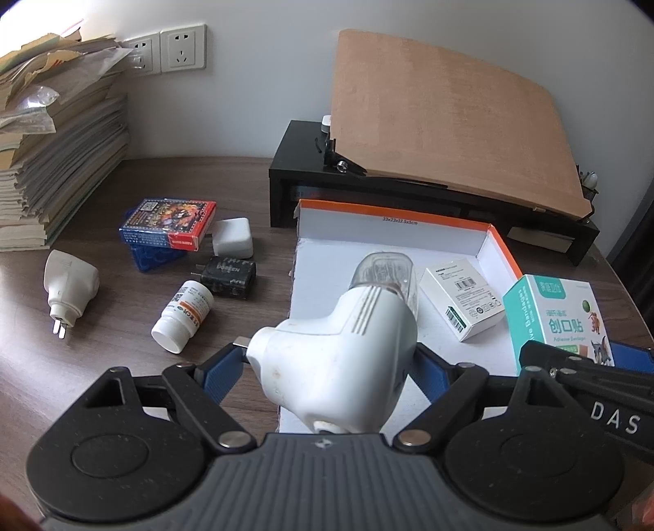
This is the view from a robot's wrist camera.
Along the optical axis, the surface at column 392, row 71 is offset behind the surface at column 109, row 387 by 25.6 centimeters.
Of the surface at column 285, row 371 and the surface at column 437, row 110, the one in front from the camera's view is the surface at column 285, row 371.
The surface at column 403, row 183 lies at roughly 29.7 centimeters from the camera.
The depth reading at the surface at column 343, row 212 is 31.4 centimeters.
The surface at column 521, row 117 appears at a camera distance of 33.9 centimeters.
